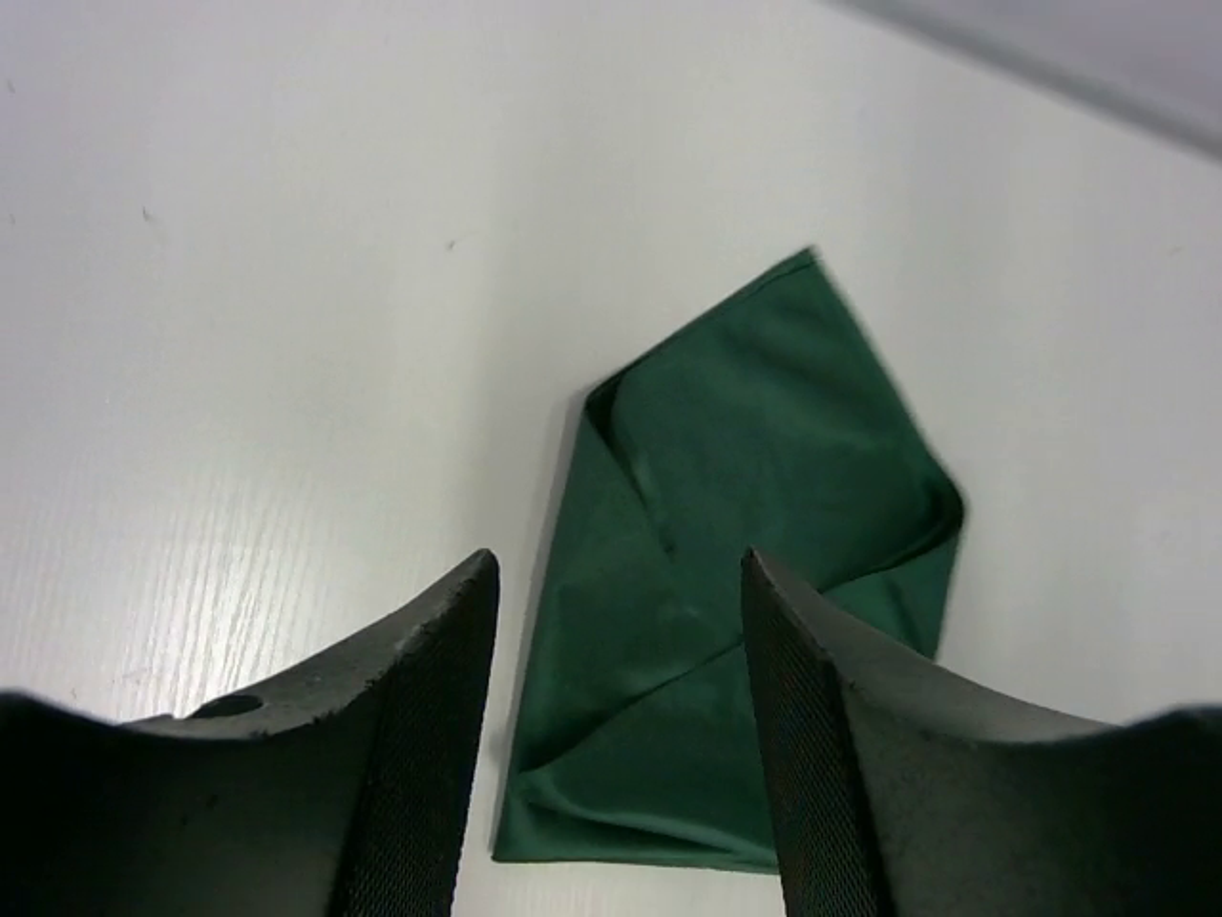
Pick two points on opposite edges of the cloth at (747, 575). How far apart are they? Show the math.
Real size ≈ 33.4 cm
Edges: (690, 865), (812, 255)
Size in pixels = sqrt((812 - 690)^2 + (865 - 255)^2) = 622 px
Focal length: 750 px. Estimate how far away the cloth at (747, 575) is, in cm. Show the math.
Depth = focal length * real size / size in pixels = 750 * 33.4 / 622 = 40.3 cm
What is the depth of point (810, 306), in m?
0.424
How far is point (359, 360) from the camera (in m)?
0.350
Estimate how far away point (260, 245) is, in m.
0.339
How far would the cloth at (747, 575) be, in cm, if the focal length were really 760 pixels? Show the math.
Depth = focal length * real size / size in pixels = 760 * 33.4 / 622 = 40.8 cm
